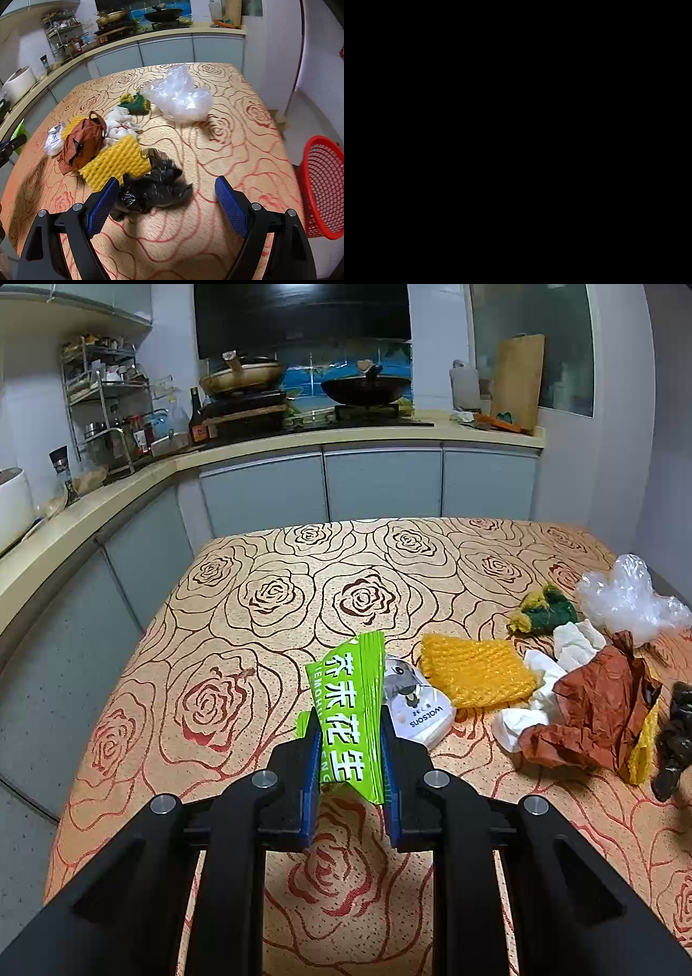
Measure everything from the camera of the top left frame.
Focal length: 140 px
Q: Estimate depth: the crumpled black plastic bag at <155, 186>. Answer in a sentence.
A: Looking through the camera, the crumpled black plastic bag at <155, 186> is about 124 millimetres away.
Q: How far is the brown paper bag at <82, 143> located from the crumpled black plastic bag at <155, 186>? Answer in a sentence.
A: A straight line from the brown paper bag at <82, 143> to the crumpled black plastic bag at <155, 186> would be 90 millimetres long.
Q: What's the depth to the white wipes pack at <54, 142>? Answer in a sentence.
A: The z-distance from the camera to the white wipes pack at <54, 142> is 201 millimetres.
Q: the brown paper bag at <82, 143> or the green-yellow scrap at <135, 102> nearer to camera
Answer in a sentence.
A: Of the green-yellow scrap at <135, 102> and the brown paper bag at <82, 143>, the one nearer the lens is the brown paper bag.
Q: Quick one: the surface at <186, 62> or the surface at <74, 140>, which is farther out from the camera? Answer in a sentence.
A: Comparing how far the surface at <74, 140> and the surface at <186, 62> are from the camera, the farther is the surface at <186, 62>.
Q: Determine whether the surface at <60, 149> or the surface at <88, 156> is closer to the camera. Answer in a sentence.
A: Of the surface at <88, 156> and the surface at <60, 149>, the one nearer the lens is the surface at <88, 156>.
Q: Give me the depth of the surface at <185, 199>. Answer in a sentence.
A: The surface at <185, 199> appears at a camera distance of 140 millimetres.
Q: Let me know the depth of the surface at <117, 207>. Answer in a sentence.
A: The camera depth at the surface at <117, 207> is 118 millimetres.
